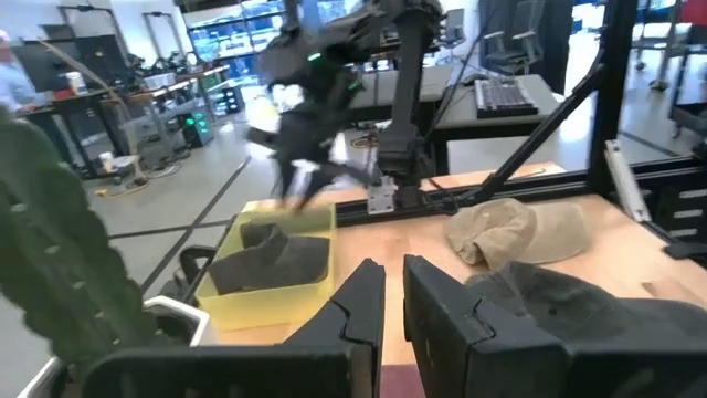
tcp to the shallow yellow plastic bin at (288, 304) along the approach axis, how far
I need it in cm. 31.0
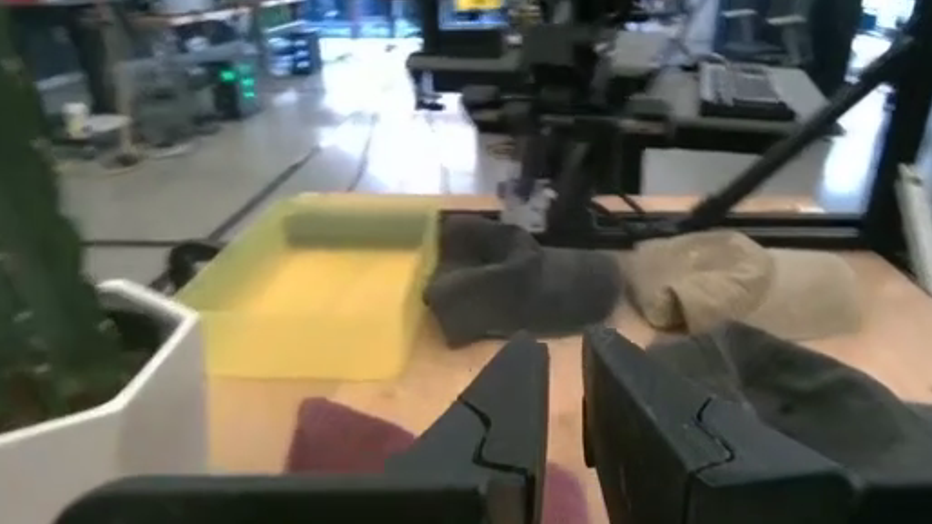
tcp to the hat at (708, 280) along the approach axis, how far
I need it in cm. 38.5
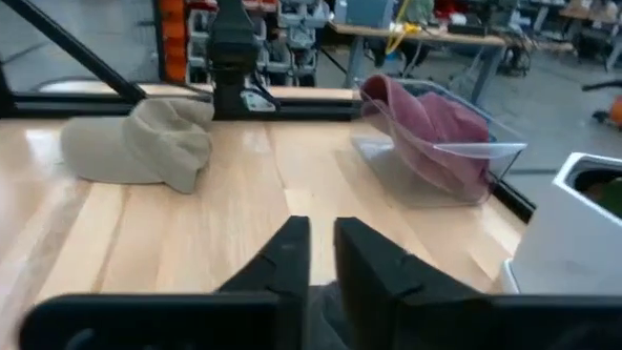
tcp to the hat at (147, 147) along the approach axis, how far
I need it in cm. 30.2
